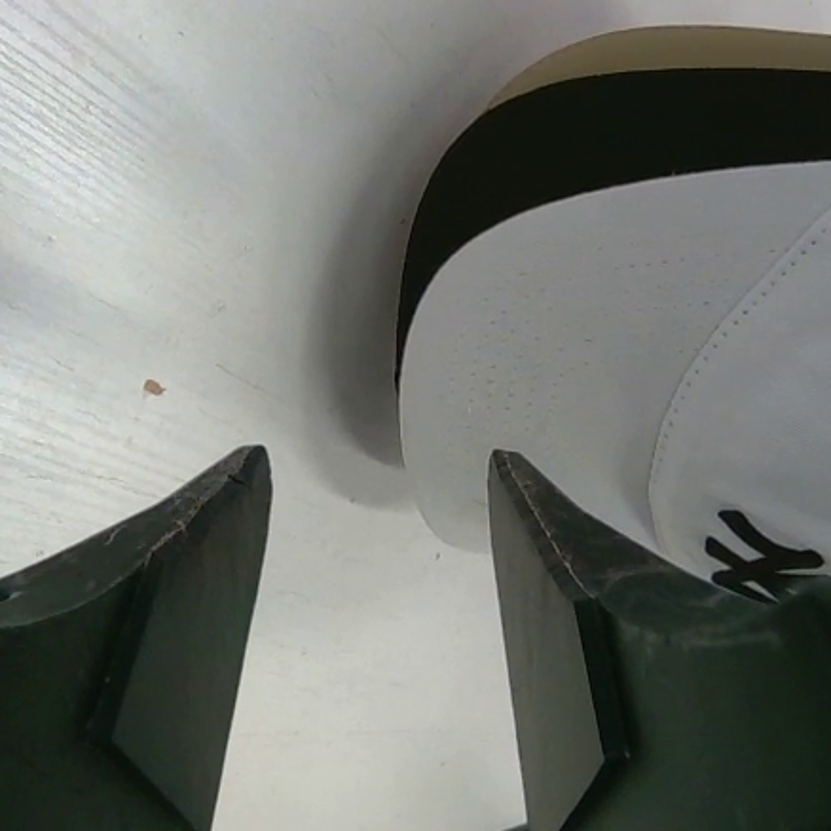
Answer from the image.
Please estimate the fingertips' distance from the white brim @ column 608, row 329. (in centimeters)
8.8 centimeters
